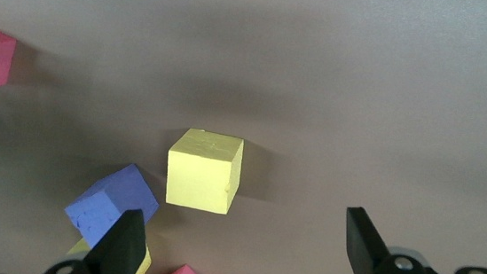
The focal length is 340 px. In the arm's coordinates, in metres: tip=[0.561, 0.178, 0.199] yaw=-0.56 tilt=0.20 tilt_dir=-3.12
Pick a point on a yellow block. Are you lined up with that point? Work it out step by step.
Yellow block: pixel (206, 169)
Going straight down, the gripper lands at: (289, 100)
Error right in the image ≈ -0.074 m
Error up in the image ≈ -0.055 m
Image right, in the arm's axes = (cos(yaw), sin(yaw)) = (cos(-0.56), sin(-0.56)) = (0.847, -0.531)
Image up, in the arm's axes = (-sin(yaw), cos(yaw)) = (0.531, 0.847)
Move = error right · image right + error up · image up = -0.074 · (0.847, -0.531) + (-0.055) · (0.531, 0.847) = (-0.092, -0.007) m
New position = tip + move = (0.561, 0.178) + (-0.092, -0.007) = (0.469, 0.171) m
Length of the move = √((-0.092)² + (-0.007)²) = 0.092 m
Lined up (within 0.02 m)? 0.092 ≥ 0.02, so no
